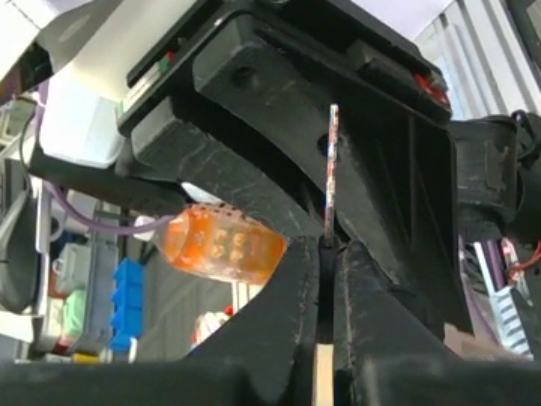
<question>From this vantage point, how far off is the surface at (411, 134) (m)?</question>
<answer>The surface at (411, 134) sits about 0.213 metres away.</answer>
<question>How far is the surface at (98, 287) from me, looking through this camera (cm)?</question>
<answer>The camera is 393.1 centimetres from the surface at (98, 287).</answer>
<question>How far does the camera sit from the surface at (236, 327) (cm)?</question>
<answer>About 9.2 centimetres.</answer>
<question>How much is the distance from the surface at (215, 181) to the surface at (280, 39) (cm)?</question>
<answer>Somewhere around 4.8 centimetres.</answer>
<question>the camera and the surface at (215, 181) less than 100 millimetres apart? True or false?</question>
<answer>false</answer>
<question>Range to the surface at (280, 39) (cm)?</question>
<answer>Roughly 17.6 centimetres from the viewpoint.</answer>
